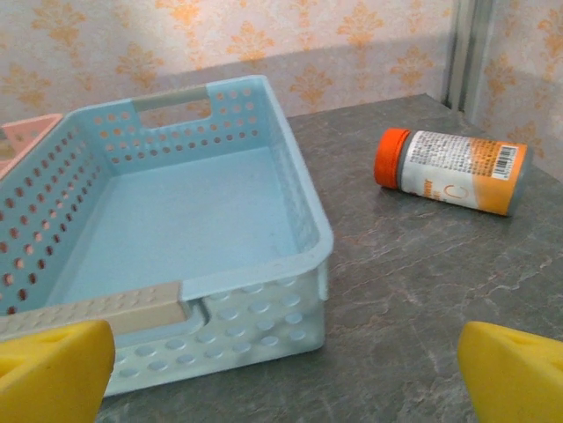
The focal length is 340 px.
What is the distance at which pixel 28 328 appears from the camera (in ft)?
0.423

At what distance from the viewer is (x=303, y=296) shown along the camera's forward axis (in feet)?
0.509

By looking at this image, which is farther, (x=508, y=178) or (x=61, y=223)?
(x=61, y=223)

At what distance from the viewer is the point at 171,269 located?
0.264m

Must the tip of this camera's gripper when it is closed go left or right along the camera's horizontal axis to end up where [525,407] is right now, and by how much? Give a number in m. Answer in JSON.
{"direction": "right", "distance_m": 0.048}

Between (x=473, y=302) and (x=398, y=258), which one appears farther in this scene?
(x=398, y=258)

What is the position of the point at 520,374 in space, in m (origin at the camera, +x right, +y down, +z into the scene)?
(0.049, 0.034, 0.070)

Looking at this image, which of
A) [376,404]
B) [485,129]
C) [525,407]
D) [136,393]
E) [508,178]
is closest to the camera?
[525,407]

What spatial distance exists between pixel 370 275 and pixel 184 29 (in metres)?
0.366

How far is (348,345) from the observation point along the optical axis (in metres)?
0.197

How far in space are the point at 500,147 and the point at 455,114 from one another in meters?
0.201

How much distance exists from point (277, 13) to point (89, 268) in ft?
1.161

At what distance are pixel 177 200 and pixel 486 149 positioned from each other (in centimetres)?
27.2

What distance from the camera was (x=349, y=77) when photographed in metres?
0.475

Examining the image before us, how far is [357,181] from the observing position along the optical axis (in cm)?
33.1

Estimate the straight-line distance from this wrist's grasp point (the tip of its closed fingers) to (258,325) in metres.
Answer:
0.072

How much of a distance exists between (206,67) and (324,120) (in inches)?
6.60

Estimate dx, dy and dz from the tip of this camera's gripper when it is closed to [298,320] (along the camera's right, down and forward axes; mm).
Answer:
(6, 19, 73)

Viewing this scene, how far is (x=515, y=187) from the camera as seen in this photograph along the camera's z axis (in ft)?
0.777

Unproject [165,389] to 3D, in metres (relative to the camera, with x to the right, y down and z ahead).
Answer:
(-0.066, 0.101, 0.190)

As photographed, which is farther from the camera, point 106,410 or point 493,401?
point 106,410

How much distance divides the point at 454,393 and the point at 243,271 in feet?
0.409

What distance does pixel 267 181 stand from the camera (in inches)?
13.58

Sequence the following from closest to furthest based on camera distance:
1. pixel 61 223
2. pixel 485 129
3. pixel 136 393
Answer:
1. pixel 136 393
2. pixel 61 223
3. pixel 485 129

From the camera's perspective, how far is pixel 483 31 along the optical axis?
0.425m

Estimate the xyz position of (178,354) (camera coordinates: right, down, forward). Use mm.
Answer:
(-52, 71, 167)

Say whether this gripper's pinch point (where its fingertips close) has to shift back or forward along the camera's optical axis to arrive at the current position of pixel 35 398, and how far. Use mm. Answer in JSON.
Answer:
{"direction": "back", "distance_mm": 26}
